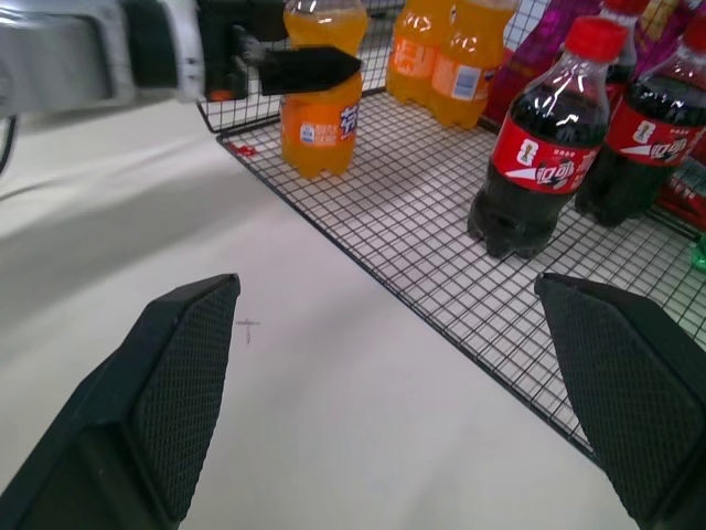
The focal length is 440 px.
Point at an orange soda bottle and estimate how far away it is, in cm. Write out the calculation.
Pixel: (469, 61)
Opposite edges: (440, 49), (497, 68)
Span in pixels = √((497 − 440)² + (68 − 49)²) = 60 px
Real span ≈ 5.8 cm
Distance from the camera = focal length × real span / span in pixels = 440 × 5.8 / 60 = 42.5 cm
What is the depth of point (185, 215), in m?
0.31
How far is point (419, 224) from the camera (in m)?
0.34
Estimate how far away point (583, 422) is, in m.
0.08
